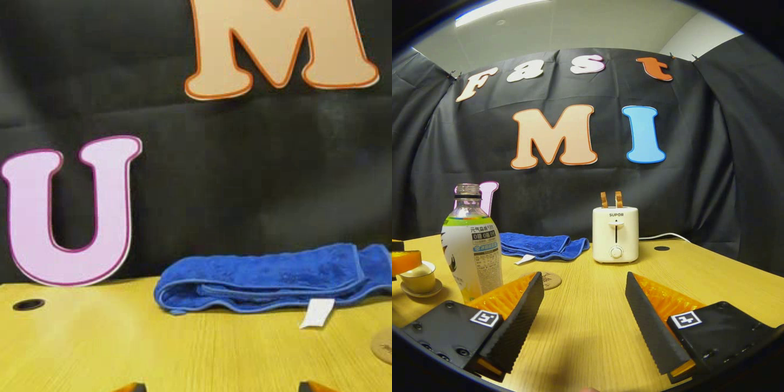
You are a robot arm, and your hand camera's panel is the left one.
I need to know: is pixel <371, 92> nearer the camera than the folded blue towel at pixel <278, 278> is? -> no
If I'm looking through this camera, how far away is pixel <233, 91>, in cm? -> 70.2cm or so.
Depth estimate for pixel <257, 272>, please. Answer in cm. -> Approximately 52.6cm.
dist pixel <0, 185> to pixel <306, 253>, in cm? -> Looks like 63.2cm.
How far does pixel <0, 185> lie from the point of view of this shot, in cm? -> Looks like 73.5cm.
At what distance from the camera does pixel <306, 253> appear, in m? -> 0.556m or so.
